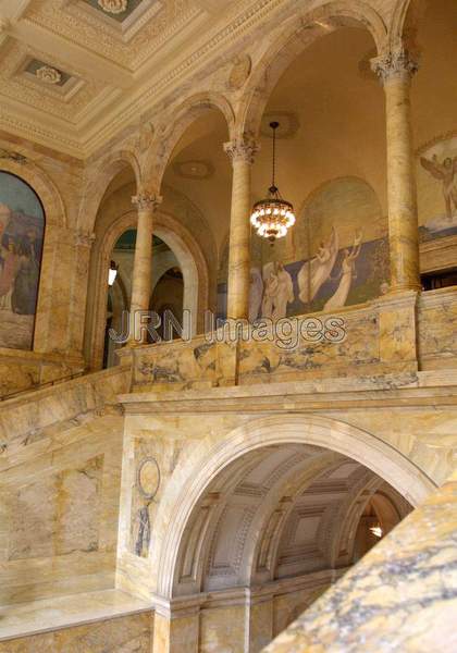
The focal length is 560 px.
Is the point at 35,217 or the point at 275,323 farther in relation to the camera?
the point at 35,217

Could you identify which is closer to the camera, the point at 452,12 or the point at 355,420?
the point at 355,420

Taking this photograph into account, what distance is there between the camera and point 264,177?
13.1m

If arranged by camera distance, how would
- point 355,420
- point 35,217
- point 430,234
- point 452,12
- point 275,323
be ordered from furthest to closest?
point 35,217 → point 430,234 → point 452,12 → point 275,323 → point 355,420

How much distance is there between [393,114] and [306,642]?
5976 mm

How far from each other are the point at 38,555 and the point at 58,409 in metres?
2.04

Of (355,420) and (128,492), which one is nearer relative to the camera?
(355,420)

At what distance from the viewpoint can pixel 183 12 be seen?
890cm

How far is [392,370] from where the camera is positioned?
5.36 metres

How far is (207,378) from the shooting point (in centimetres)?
761

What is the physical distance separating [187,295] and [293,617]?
7.97m

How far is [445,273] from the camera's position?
10.1 m

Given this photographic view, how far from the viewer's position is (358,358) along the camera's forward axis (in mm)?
5773

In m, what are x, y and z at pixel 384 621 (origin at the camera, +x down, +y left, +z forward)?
(0.63, -0.33, 1.20)

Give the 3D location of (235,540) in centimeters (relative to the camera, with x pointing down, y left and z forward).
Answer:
(321, -11, 847)

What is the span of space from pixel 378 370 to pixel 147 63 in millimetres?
7340

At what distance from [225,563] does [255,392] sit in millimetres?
3376

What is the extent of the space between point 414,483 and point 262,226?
6.53 m

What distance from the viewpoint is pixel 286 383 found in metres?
6.05

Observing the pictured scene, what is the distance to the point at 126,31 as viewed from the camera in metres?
9.55

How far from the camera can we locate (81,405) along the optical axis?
28.3ft

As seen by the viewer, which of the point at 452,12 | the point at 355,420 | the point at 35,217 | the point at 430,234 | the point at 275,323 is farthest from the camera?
the point at 35,217

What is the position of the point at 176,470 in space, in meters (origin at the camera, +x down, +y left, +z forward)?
(1.98, 0.71, 7.75)
